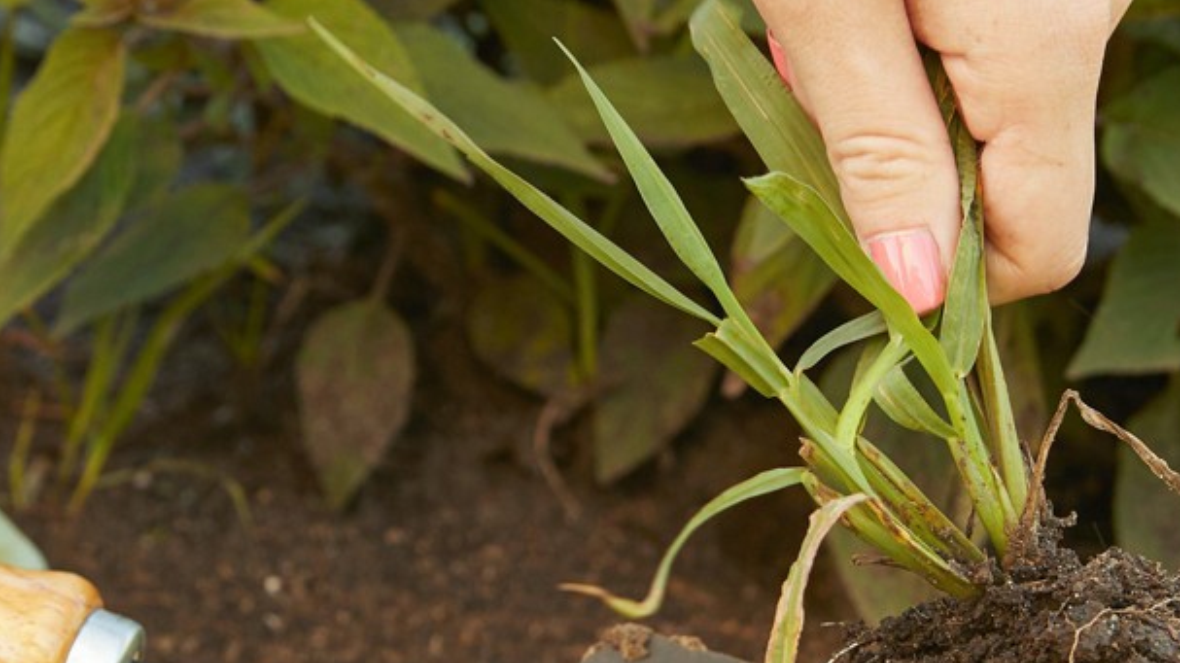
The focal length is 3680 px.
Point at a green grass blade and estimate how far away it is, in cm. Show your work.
Pixel: (518, 185)
Endpoints: (310, 26), (706, 321)
Span in the image = √((706 - 310)² + (321 - 26)²) = 494 px
Physical span ≈ 8.0 cm
Depth = focal length × physical span / span in the image = 3680 × 8.0 / 494 = 59.6 cm
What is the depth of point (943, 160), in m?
0.585
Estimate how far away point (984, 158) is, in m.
0.590
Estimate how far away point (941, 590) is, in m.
0.619
